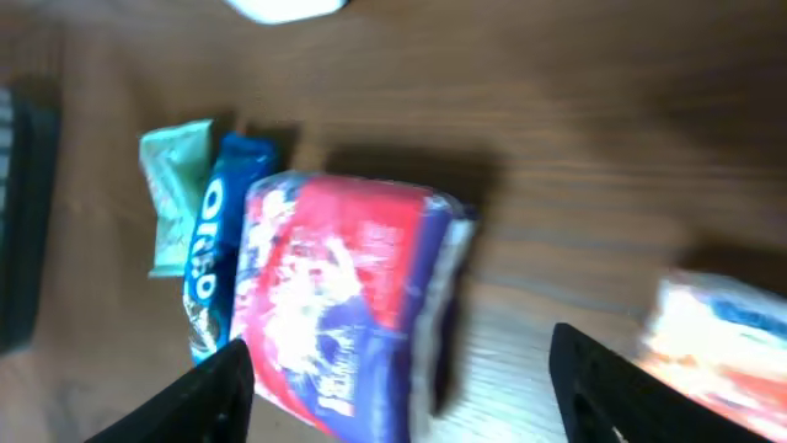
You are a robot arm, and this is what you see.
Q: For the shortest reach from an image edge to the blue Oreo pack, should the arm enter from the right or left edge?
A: left
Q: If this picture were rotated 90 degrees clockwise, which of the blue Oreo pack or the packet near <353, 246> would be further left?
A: the packet
